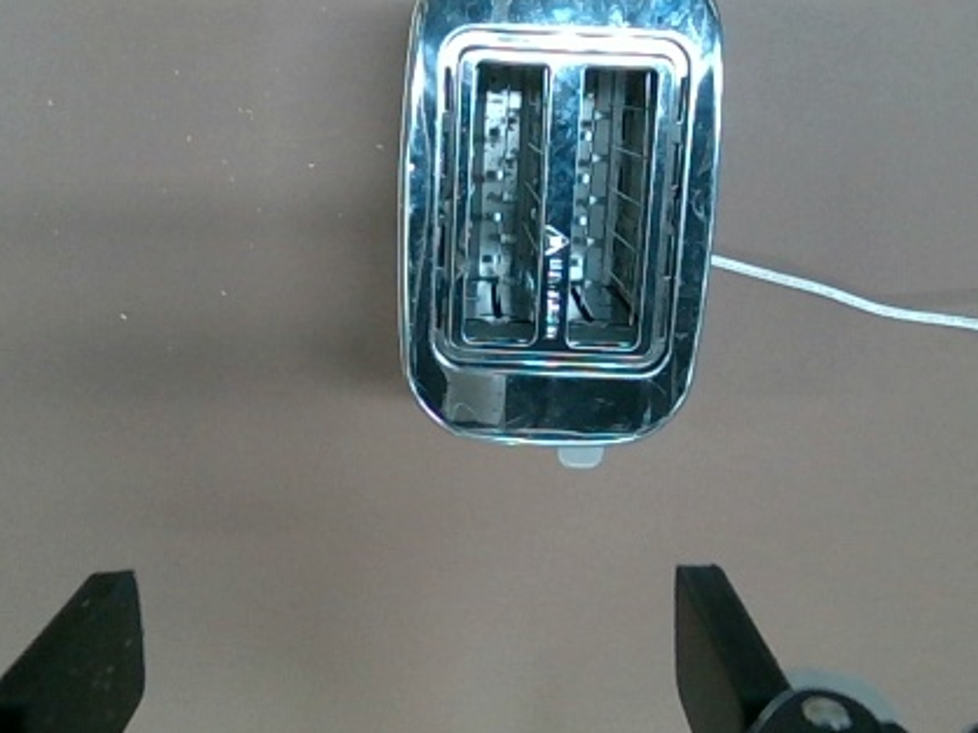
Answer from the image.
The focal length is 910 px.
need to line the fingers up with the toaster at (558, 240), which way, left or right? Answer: right
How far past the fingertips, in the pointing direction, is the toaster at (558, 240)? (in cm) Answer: 28.6 cm
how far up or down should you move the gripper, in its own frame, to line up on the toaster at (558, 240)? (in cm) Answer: 3.4 cm up
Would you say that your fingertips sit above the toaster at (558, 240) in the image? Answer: no
